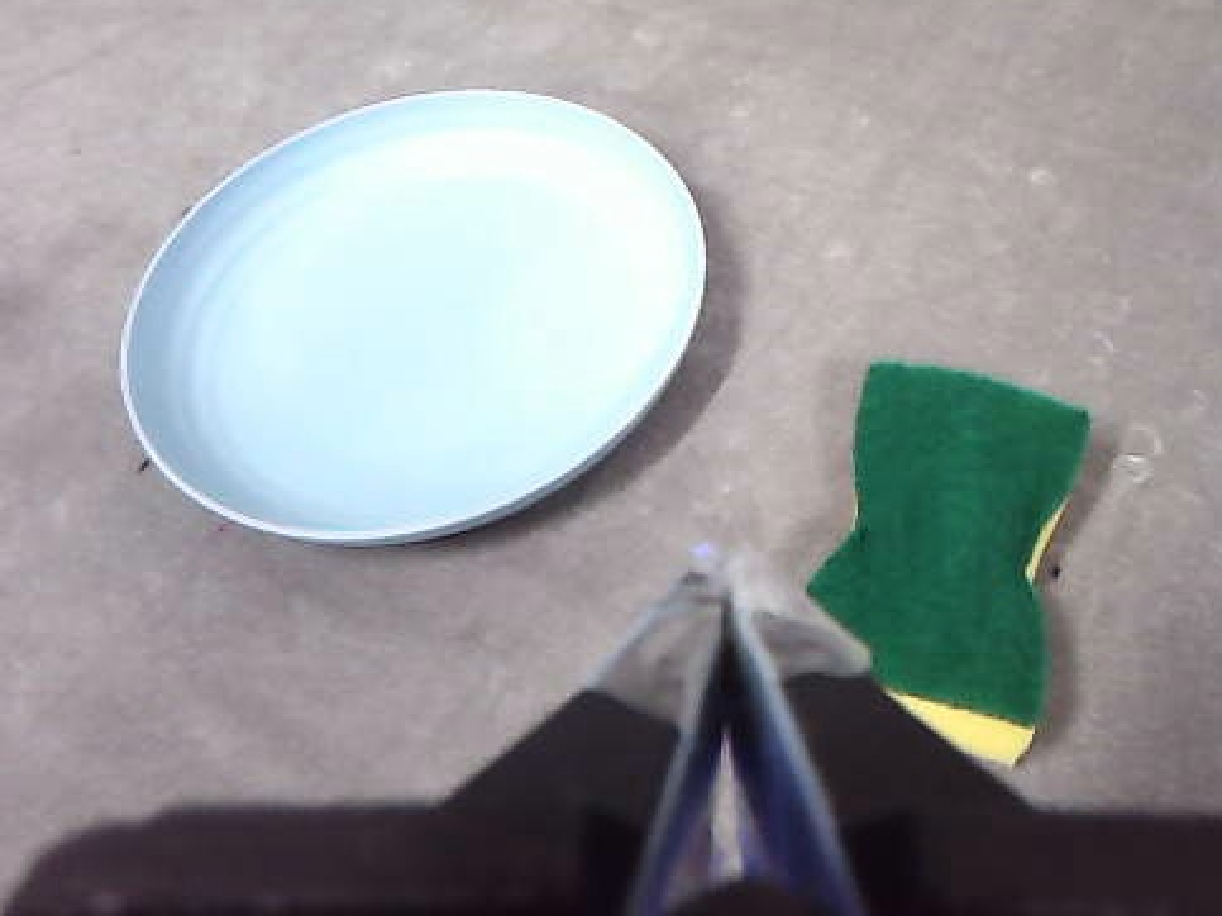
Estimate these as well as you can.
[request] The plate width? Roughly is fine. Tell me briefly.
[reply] My estimate is 198 millimeters.
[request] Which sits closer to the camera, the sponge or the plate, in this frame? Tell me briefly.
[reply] Should be the sponge.
